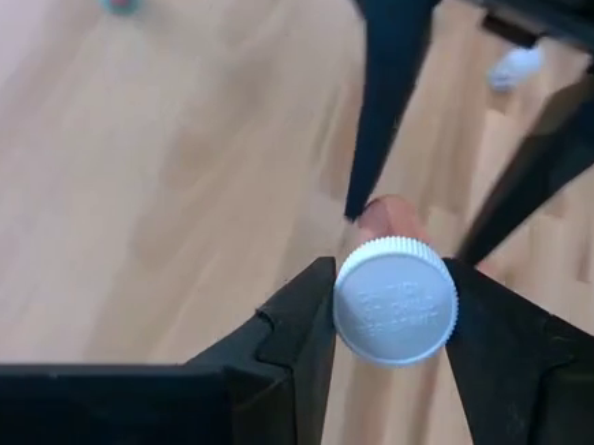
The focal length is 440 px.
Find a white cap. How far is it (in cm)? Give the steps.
Position in the image: (396, 299)
Edges: (395, 236), (395, 366)
Apparent size = 366 - 236 = 130 px
Real size ≈ 2.6 cm
Distance from the camera = focal length · real size / apparent size = 440 · 2.6 / 130 = 8.8 cm
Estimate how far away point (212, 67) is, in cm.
26.2
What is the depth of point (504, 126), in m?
0.530
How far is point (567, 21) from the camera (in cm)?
14.3
